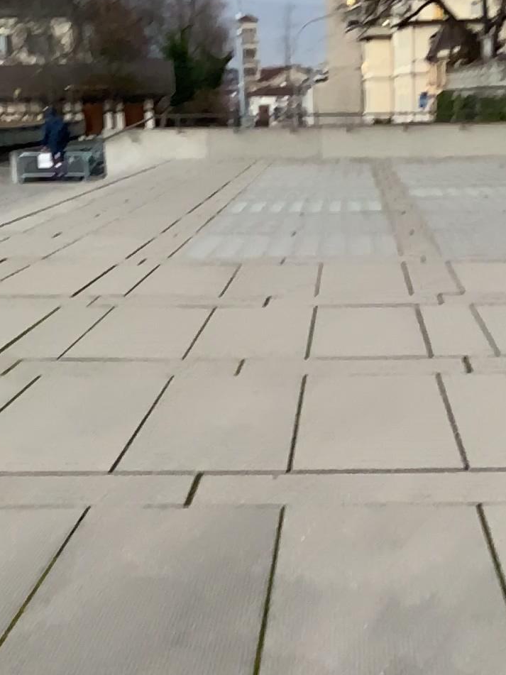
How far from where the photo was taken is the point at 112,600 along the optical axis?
3.50m

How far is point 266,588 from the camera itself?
355cm

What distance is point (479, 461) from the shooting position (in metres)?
4.70

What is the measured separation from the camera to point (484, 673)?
295cm

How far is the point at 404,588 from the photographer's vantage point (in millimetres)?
3503

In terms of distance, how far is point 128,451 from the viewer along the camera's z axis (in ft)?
16.1

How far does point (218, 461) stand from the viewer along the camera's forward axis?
187 inches
